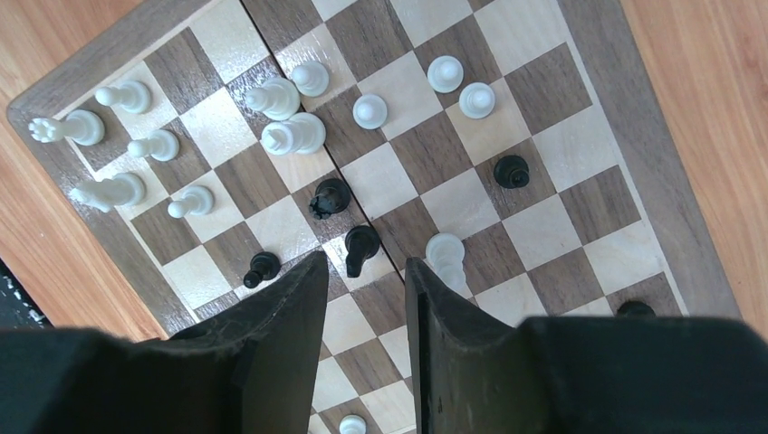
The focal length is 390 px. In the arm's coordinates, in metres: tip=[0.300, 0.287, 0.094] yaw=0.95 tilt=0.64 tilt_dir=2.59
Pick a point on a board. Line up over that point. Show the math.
Board: at (626, 136)
Spot straight below the gripper: (374, 228)
Offset right in the picture ≈ 0.117 m
Offset up in the picture ≈ 0.044 m
Picture right, in the arm's axes = (cos(yaw), sin(yaw)) = (cos(0.95), sin(0.95)) = (0.582, 0.813)
Picture up, in the arm's axes = (-sin(yaw), cos(yaw)) = (-0.813, 0.582)
Move = offset right × picture right + offset up × picture up = 0.117 × (0.582, 0.813) + 0.044 × (-0.813, 0.582) = (0.032, 0.121) m
New position = tip + move = (0.300, 0.287) + (0.032, 0.121) = (0.332, 0.408) m
Length of the move = √(0.032² + 0.121²) = 0.125 m
Already lined up (within 0.02 m)? 0.125 ≥ 0.02, so no
